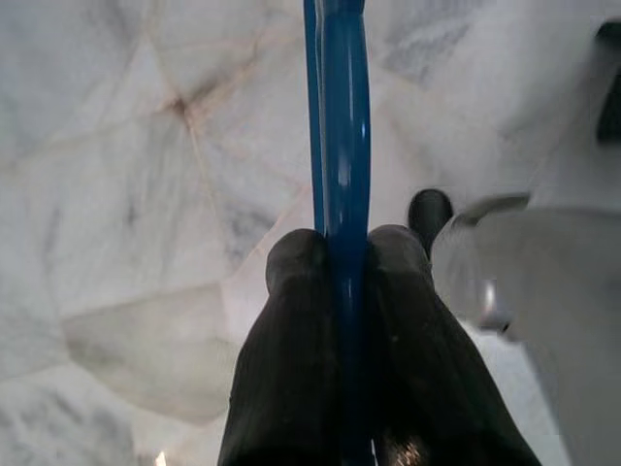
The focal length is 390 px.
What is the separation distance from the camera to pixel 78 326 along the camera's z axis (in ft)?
2.394

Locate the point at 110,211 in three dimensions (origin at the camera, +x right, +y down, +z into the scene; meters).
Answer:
(-0.353, -0.045, 0.687)

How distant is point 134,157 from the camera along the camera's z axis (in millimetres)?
667

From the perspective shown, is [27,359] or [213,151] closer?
[213,151]

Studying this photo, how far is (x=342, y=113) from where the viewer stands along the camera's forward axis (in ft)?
0.254

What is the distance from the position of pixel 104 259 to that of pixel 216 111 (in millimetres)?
337

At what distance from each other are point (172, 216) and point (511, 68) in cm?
58.4

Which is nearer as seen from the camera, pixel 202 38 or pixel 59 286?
pixel 202 38

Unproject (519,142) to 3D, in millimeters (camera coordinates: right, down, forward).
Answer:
(316, -142, 580)

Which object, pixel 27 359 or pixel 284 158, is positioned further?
pixel 27 359

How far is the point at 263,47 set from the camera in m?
0.609

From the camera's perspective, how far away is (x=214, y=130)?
638 mm

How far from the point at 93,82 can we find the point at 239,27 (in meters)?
0.275

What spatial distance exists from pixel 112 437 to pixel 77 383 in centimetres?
12.4

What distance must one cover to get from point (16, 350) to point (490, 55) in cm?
100.5

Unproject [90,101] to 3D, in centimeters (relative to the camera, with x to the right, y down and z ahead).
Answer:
(-38.1, -23.6, 67.3)

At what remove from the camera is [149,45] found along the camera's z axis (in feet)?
2.099

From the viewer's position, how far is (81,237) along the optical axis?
0.703 m

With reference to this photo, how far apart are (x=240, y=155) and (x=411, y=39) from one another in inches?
12.58

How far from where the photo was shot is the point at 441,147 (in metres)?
0.598

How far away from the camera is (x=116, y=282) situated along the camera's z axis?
703 millimetres
